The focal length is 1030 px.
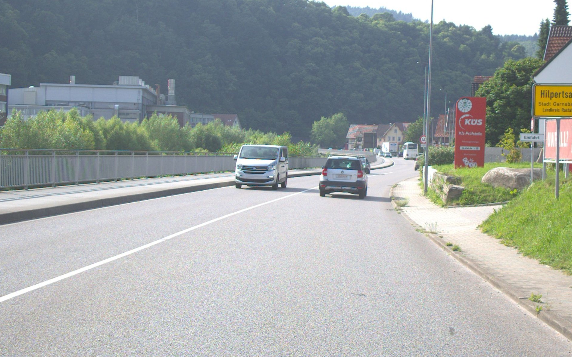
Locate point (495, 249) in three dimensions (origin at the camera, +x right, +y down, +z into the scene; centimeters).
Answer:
(335, 113, 1648)

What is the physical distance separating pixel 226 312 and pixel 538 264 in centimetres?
609

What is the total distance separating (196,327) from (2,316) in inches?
66.3

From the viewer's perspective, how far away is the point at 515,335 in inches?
342

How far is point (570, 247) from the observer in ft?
49.3

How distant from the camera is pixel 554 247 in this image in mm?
15477

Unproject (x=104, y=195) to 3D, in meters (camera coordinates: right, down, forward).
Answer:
(-4.85, 0.46, 27.65)

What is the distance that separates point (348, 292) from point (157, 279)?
222cm

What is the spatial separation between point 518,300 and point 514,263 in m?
3.46

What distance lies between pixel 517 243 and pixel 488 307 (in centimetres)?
732

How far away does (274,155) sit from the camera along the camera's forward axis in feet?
149

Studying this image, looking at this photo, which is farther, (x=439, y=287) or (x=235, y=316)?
(x=439, y=287)

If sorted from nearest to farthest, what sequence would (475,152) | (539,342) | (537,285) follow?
1. (539,342)
2. (537,285)
3. (475,152)

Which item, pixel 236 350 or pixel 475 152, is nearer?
pixel 236 350

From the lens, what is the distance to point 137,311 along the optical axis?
935 centimetres

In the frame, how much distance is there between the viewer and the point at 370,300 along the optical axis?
10741 mm

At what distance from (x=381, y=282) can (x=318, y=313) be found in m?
2.83

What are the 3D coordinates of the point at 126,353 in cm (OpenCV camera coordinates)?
(-116, 127, 751)

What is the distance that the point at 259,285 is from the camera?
11.6 metres

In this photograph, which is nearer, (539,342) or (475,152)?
(539,342)

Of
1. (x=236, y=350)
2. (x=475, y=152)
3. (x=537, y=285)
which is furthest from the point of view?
(x=475, y=152)

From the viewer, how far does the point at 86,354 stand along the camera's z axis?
7.38 m

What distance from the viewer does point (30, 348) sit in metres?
7.56
